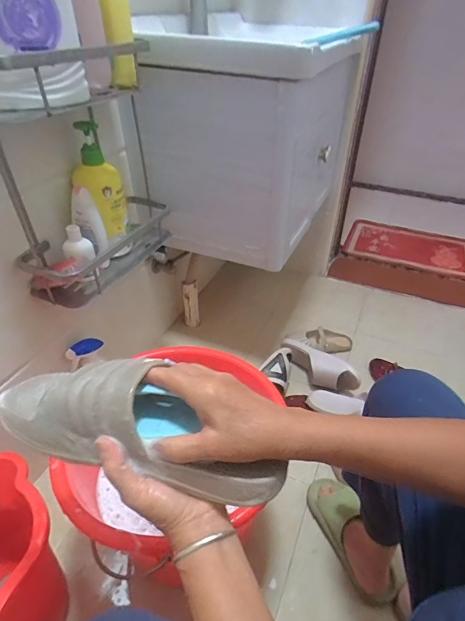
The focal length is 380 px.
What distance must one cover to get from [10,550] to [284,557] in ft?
1.76

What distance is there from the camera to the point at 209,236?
95.2cm

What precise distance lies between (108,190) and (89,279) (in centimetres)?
17.4

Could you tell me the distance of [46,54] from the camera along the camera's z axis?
0.53 metres

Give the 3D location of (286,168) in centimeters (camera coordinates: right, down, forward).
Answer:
(12.1, -30.8, 84.1)

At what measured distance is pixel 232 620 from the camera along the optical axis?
0.846 ft

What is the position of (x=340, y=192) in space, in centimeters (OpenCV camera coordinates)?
(42.1, -44.9, 146.8)

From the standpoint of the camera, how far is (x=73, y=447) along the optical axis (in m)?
0.33

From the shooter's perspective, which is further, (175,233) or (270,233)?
(175,233)

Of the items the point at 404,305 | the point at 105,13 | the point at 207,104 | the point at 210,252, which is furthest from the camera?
the point at 404,305

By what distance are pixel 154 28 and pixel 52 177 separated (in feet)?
1.41

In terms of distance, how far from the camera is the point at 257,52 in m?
0.70

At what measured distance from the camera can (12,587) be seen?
18.03 inches

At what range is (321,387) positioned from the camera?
106.7cm

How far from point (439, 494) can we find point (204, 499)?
20.4cm

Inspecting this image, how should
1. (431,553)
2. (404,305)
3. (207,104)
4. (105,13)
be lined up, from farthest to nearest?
(404,305) → (207,104) → (105,13) → (431,553)

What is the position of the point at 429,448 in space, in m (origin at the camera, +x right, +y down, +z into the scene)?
(0.169, 0.119, 0.307)

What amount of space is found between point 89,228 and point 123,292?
36.7 centimetres

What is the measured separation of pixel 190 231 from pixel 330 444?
0.75m

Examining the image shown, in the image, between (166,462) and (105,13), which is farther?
(105,13)

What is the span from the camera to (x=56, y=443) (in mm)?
328

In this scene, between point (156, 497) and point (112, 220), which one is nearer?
point (156, 497)

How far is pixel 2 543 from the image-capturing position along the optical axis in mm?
701
